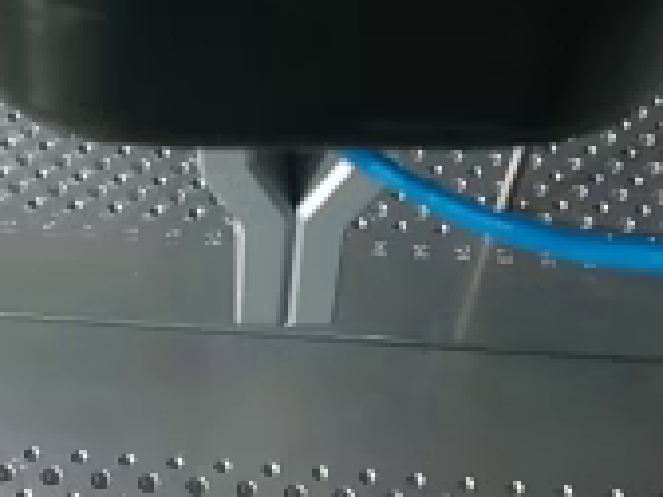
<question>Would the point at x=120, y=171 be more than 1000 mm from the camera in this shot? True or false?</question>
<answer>False</answer>
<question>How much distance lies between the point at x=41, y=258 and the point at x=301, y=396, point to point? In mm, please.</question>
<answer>141</answer>
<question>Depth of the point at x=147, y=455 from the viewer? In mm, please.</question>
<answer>494</answer>
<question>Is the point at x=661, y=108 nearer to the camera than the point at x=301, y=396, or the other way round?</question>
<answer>point at x=301, y=396</answer>
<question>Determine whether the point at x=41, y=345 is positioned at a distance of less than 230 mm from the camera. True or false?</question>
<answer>False</answer>
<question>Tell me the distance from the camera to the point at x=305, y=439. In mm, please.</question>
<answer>509</answer>
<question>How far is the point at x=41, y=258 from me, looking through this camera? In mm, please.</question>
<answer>556</answer>
